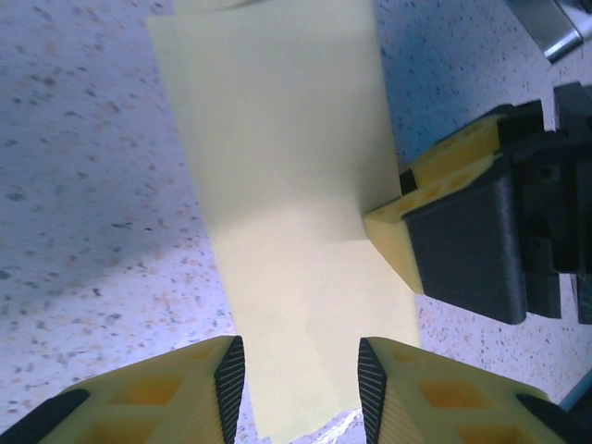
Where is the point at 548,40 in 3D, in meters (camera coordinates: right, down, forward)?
(0.075, -0.054, 0.107)

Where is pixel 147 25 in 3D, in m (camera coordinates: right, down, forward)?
(-0.056, -0.074, 0.135)

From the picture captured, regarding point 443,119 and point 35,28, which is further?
point 443,119

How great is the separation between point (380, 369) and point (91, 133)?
124 millimetres

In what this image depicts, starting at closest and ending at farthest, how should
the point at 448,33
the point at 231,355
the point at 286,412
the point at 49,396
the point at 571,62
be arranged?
the point at 231,355, the point at 49,396, the point at 286,412, the point at 448,33, the point at 571,62

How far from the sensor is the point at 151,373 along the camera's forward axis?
69mm

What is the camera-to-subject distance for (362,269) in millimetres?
187

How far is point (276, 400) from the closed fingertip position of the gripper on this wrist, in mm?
93

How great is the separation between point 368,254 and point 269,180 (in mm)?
67

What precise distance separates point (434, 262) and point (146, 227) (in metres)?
0.111

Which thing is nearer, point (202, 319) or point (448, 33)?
point (202, 319)

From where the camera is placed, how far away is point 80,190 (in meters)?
0.129

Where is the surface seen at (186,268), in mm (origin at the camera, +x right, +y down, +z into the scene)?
(-45, 19, 147)

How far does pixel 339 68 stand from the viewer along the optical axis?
174 millimetres

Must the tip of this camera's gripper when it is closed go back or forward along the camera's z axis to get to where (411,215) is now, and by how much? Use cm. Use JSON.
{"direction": "forward", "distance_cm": 4.0}

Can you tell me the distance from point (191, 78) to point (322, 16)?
0.071 m

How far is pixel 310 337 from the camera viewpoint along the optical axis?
0.578ft

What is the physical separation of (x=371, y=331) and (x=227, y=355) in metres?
0.132

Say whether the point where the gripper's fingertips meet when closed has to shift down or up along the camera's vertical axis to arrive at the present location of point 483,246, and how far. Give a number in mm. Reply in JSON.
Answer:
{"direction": "up", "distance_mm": 26}

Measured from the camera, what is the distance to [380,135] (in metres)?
0.187

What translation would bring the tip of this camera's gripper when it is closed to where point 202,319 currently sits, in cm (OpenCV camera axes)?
(-4.1, 0.7, 5.8)

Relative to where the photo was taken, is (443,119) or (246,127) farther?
(443,119)

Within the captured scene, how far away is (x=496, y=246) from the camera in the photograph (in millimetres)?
117

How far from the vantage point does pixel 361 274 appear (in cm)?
18.8

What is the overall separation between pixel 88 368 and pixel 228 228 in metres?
0.074

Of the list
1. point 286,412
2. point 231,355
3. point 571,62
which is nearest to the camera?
point 231,355

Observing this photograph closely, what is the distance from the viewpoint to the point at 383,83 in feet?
0.611
